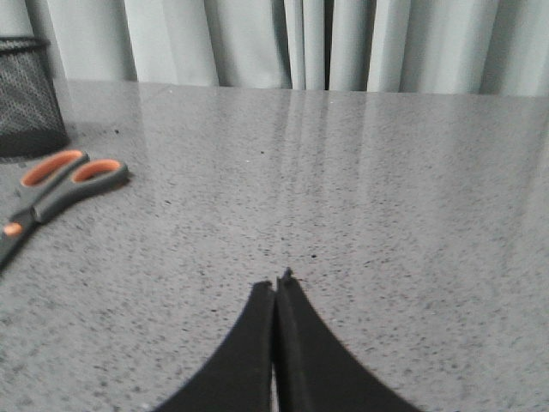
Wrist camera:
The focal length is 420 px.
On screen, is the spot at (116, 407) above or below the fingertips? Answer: In the shot, the spot at (116, 407) is below the fingertips.
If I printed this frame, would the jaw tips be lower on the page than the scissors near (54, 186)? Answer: Yes.
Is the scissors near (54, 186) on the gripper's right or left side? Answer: It's left for the scissors near (54, 186).
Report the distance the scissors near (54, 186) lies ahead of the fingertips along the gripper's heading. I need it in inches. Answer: Estimated 8.3 in.
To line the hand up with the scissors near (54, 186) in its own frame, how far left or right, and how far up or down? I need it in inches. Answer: Go 6.7 in left and 1.4 in down.
